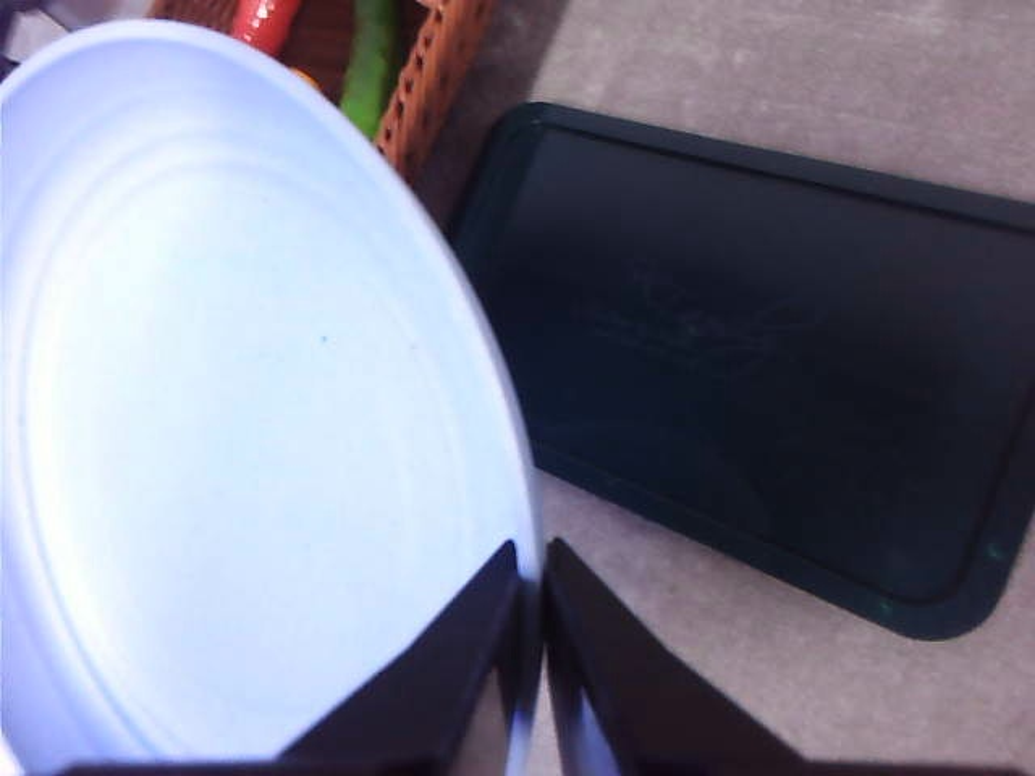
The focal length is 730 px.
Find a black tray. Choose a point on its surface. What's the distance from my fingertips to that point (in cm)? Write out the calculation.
Where the fingertips would meet: at (536, 560), depth ≈ 12.3 cm
Black tray: at (770, 348), depth ≈ 29.2 cm
Ahead = object depth - fingertip depth = 29.2 - 12.3 = 16.9 cm
Right of the fingertips ≈ 9.5 cm
Down from the fingertips ≈ -4.5 cm
Distance = √(ahead² + right² + down²) = √(16.9² + 9.5² + (-4.5)²) = 19.9 cm
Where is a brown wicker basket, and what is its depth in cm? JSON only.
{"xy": [443, 31], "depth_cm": 31.9}
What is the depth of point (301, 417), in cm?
15.8
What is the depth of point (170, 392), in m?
0.176
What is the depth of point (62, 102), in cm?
15.4
